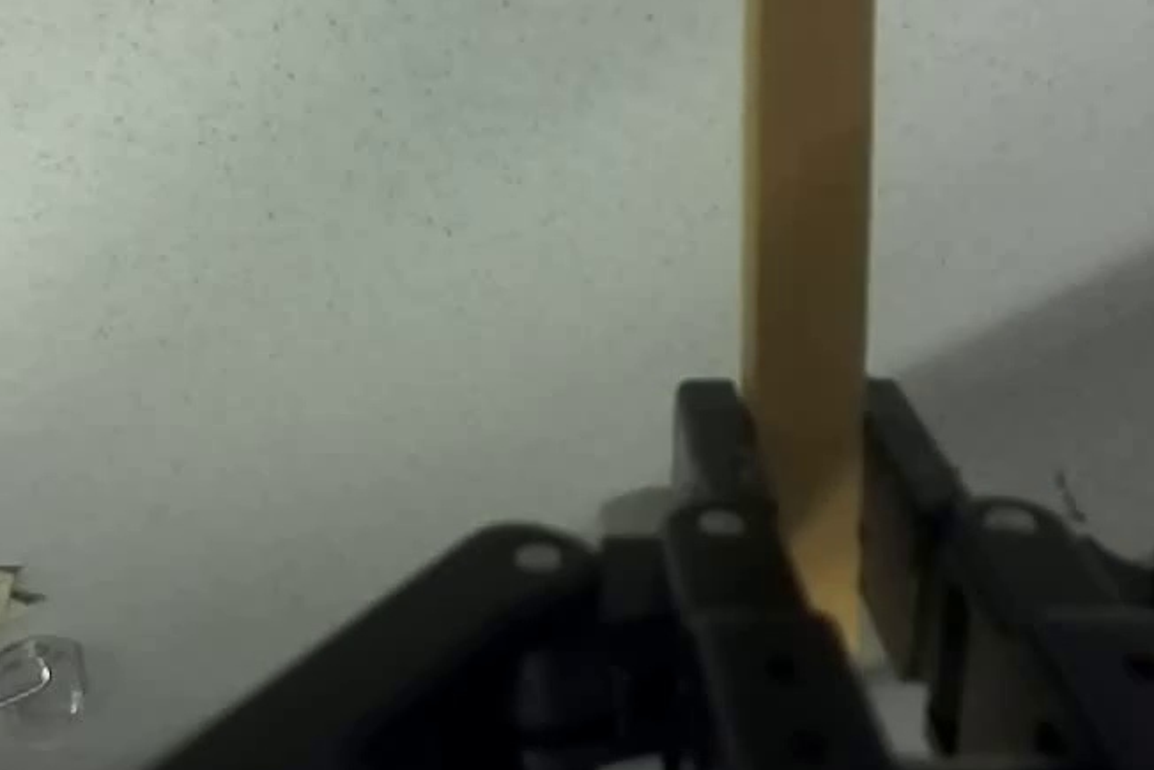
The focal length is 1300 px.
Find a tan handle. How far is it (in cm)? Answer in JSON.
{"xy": [816, 13], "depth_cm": 14.1}
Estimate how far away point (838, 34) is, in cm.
14.1
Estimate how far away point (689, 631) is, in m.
0.105
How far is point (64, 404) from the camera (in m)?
0.483
